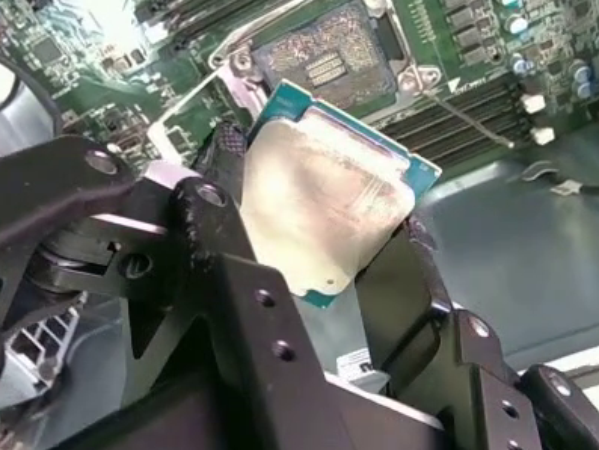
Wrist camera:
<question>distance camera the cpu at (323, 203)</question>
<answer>14.4 cm</answer>
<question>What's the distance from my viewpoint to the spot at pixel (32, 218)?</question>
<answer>8.2 cm</answer>
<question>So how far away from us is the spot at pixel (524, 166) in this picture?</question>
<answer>33.1 cm</answer>
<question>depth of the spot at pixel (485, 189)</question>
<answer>33.5 cm</answer>
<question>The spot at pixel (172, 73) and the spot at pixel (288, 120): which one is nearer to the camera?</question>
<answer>the spot at pixel (288, 120)</answer>
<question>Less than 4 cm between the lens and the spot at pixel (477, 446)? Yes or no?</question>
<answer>no</answer>
